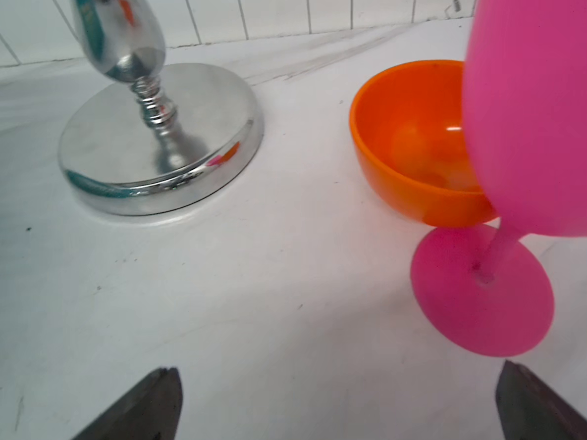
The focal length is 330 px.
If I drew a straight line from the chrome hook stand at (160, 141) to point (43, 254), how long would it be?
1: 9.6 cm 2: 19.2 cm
1: 9.6 cm
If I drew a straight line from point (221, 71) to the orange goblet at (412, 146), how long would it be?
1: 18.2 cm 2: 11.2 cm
1: 18.2 cm
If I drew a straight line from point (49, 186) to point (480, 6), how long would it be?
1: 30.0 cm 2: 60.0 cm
1: 30.0 cm
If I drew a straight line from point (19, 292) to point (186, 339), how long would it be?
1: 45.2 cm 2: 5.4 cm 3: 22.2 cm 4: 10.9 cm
4: 10.9 cm
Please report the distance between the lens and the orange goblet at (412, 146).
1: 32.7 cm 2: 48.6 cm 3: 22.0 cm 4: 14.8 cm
3: 22.0 cm
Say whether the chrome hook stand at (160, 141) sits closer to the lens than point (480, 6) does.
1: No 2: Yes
1: No
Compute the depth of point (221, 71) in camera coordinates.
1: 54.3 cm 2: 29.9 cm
2: 29.9 cm
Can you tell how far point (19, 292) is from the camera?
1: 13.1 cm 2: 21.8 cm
2: 21.8 cm
